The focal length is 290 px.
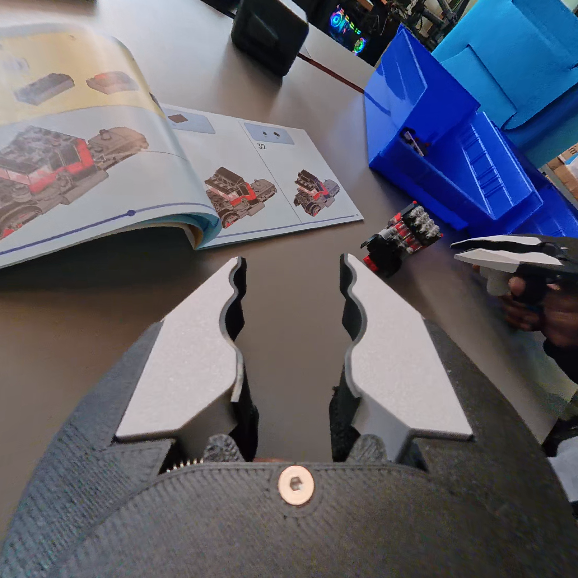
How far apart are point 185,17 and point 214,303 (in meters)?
0.364

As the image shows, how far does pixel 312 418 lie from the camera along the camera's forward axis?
0.166 meters

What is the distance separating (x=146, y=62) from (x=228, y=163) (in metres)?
0.109

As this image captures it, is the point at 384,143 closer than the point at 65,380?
No

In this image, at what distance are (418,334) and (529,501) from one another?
44 mm

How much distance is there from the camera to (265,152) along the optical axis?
26.8 centimetres

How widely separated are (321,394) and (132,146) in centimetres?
16.9

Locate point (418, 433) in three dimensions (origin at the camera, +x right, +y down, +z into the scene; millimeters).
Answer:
(28, 31, 62)

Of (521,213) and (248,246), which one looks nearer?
(248,246)

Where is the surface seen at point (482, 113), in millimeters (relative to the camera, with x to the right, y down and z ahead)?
(349, -314, 512)

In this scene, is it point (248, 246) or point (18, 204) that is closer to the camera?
point (18, 204)

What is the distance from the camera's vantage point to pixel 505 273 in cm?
33.9

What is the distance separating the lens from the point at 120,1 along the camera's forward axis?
258 millimetres

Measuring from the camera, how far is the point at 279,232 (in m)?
0.225

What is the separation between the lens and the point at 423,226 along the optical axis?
10.30 inches

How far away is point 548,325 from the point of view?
35.1cm

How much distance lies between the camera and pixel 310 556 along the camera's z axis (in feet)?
0.139
